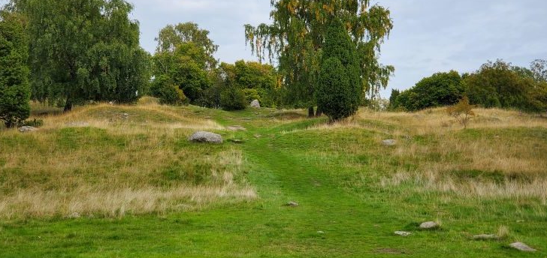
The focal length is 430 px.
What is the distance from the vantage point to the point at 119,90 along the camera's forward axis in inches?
1600

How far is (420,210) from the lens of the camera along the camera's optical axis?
43.7ft

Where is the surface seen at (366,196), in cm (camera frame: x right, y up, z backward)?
(354, -259, -1622)

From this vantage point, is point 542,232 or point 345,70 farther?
point 345,70

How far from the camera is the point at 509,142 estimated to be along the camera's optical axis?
25.5 meters

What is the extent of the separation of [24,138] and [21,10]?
2885cm

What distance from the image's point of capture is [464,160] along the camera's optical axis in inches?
853

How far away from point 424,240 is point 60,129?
77.4 ft

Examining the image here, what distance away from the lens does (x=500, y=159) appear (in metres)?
20.8

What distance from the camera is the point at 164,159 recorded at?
72.0 ft

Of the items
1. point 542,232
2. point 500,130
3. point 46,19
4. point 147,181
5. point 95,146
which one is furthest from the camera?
point 46,19

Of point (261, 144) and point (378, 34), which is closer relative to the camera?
point (261, 144)

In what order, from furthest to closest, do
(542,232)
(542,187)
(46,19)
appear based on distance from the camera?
(46,19)
(542,187)
(542,232)

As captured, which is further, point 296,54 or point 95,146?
point 296,54

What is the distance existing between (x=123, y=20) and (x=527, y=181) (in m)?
34.9

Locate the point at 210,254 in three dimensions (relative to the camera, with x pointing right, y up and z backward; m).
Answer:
(-1.17, -2.35, -7.96)

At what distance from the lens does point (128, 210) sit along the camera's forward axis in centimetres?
1277

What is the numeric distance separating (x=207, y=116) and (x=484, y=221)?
3508 cm

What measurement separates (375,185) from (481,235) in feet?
28.2

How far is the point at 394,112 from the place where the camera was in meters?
47.0

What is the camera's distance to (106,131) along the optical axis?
26.4 metres

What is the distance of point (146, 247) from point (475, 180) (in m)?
14.9

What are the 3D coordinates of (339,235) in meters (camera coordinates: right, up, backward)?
(1.57, -2.53, -10.08)
